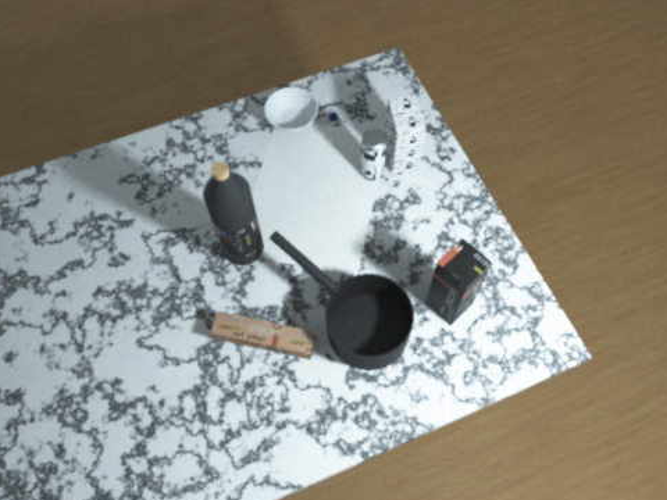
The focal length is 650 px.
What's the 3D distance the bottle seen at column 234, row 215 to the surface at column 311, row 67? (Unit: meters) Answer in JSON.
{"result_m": 1.79}
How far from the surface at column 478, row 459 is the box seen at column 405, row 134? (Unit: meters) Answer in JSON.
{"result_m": 1.22}
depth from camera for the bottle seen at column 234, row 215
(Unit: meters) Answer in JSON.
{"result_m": 1.22}
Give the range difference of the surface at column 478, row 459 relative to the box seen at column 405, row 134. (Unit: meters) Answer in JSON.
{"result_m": 0.75}
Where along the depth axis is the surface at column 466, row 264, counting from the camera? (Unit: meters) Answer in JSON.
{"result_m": 1.18}
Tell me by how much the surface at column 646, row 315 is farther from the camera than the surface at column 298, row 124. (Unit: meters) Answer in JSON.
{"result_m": 0.75}
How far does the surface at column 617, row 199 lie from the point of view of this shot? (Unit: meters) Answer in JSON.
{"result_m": 2.53}
